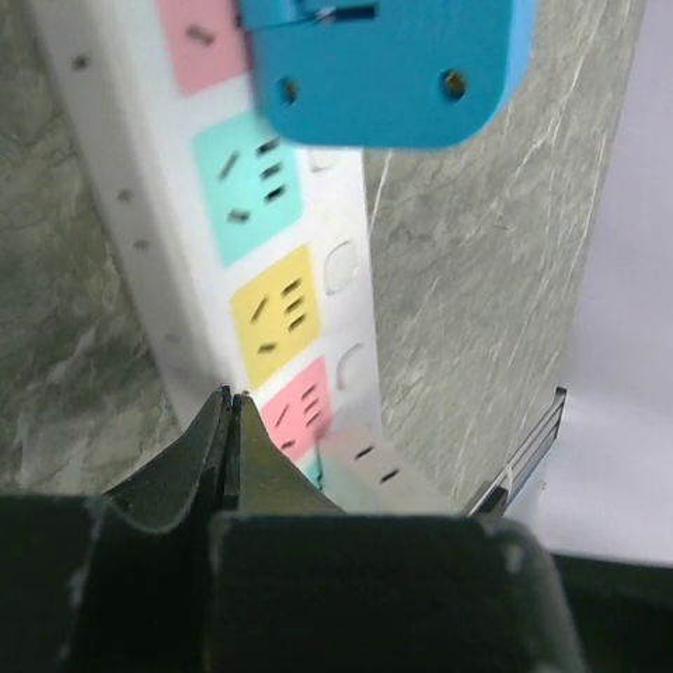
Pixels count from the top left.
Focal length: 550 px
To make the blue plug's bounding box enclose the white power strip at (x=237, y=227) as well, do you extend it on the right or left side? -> left
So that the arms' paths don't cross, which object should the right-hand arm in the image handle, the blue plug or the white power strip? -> the blue plug
